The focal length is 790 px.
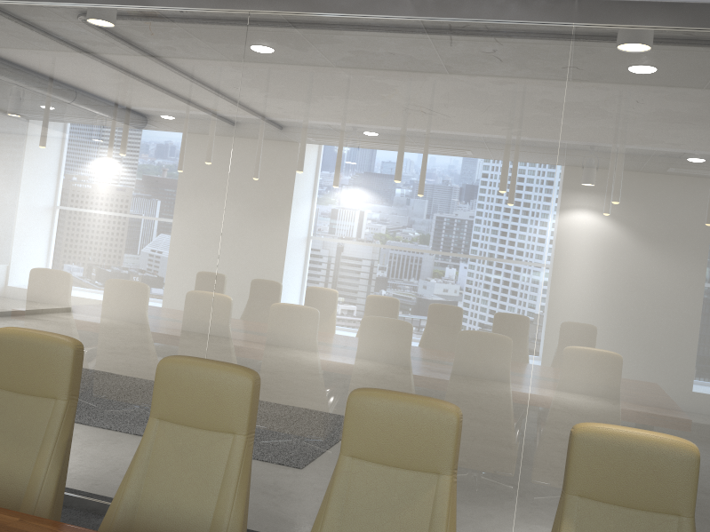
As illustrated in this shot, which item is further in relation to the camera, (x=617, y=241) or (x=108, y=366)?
(x=108, y=366)

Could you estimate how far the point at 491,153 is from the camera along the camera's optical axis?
4.58 meters

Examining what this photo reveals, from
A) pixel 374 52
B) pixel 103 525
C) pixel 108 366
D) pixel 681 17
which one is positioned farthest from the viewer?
pixel 108 366

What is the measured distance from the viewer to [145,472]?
10.1 feet

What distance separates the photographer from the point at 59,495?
10.4 feet

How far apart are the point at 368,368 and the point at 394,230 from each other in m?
0.84

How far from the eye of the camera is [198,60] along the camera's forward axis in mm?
5054

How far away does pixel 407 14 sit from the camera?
4.69 metres

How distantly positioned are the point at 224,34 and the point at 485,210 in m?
2.03

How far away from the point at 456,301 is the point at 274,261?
1.15 metres

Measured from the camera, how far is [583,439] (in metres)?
2.81

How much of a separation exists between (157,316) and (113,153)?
44.6 inches

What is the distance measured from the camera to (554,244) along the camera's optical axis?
4.49 meters

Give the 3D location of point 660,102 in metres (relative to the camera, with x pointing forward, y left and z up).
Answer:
(4.36, -1.69, 0.90)

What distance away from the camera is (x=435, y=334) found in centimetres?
465

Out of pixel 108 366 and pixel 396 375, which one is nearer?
pixel 396 375

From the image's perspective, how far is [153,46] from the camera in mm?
5135

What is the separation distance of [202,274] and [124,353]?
75cm

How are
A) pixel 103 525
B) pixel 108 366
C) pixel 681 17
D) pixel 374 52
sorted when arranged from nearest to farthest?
pixel 103 525, pixel 681 17, pixel 374 52, pixel 108 366

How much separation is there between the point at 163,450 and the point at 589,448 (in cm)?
160

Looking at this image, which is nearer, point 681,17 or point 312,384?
point 681,17

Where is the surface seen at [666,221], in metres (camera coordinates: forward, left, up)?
(4.35, -1.71, 0.24)

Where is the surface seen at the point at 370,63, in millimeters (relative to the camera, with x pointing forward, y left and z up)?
(4772, -92, 1236)
